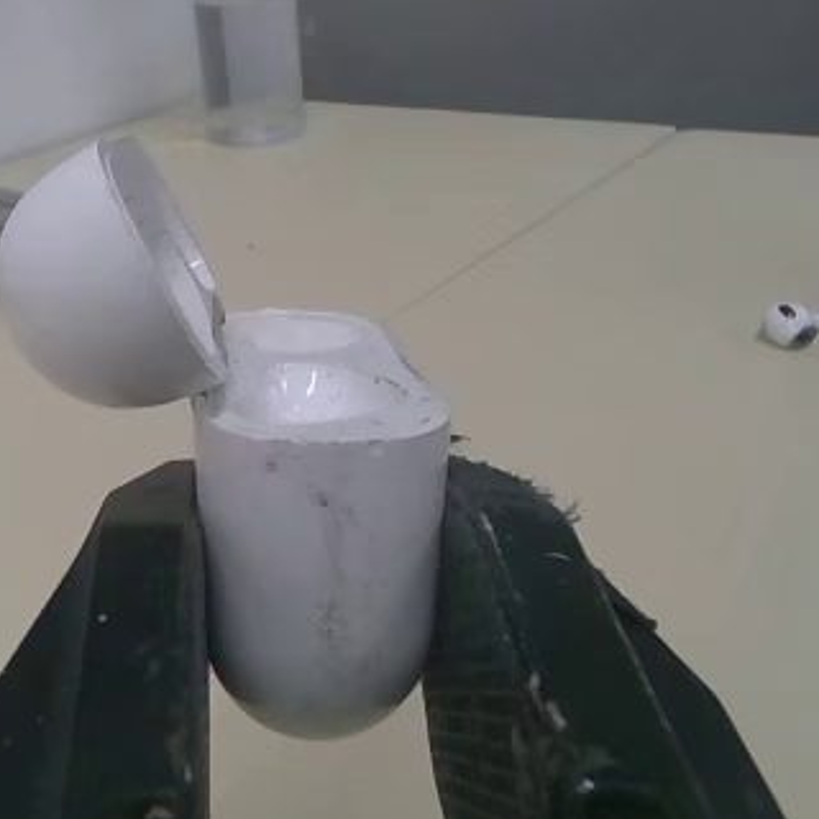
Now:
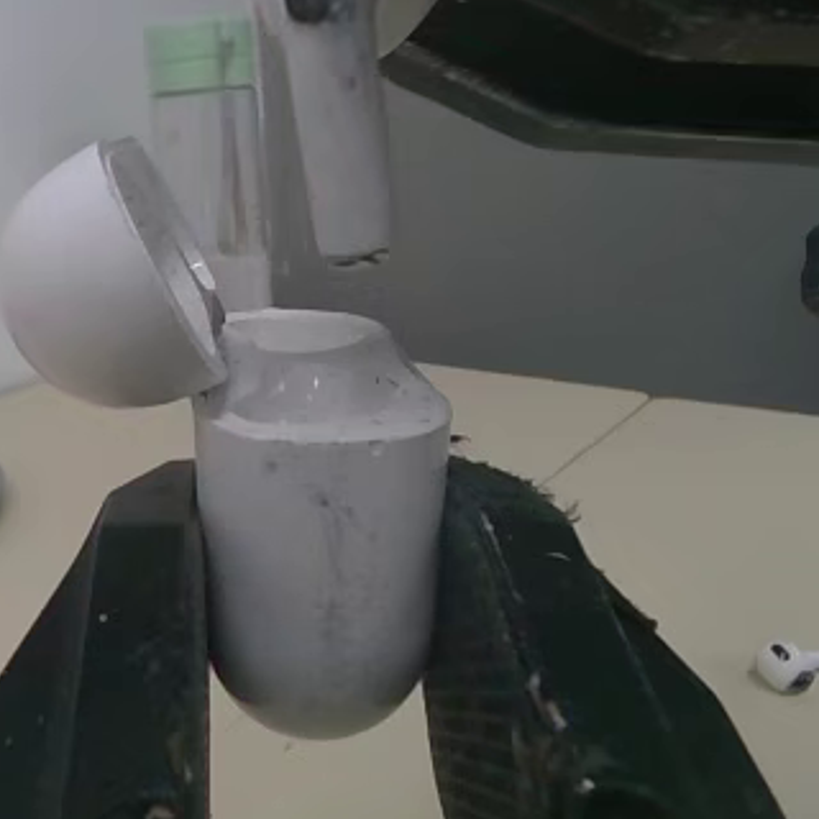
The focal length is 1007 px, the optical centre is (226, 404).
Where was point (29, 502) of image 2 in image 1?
hidden
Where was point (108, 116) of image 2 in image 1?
out of view
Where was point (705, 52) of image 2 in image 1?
moved
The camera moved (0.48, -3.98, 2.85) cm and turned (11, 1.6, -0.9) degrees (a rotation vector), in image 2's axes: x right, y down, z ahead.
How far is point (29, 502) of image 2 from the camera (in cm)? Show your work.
Same point in image 1: hidden, so can't triangulate
Depth ≈ 53.5 cm
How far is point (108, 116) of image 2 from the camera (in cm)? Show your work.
Same point in image 1: out of view, so can't triangulate
Depth ≈ 80.6 cm
